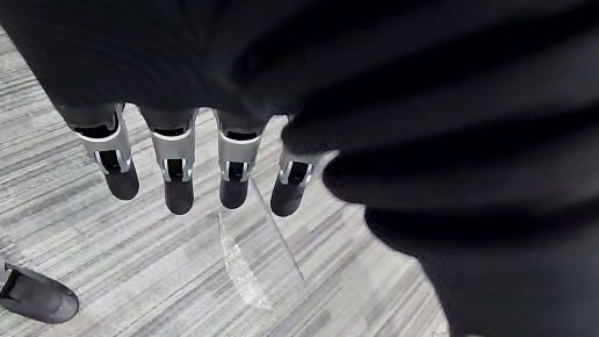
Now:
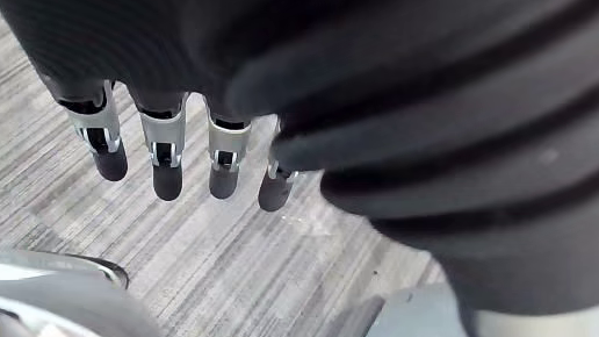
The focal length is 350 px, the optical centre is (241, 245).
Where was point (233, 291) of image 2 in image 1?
out of view
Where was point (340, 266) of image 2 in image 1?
out of view
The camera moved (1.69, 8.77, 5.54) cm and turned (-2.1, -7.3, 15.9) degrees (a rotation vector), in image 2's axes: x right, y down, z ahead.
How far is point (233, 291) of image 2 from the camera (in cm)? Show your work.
In image 1: out of view, so can't triangulate
Depth by eye: about 58.6 cm
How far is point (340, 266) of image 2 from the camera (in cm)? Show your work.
In image 1: out of view, so can't triangulate
Depth by eye: about 65.8 cm
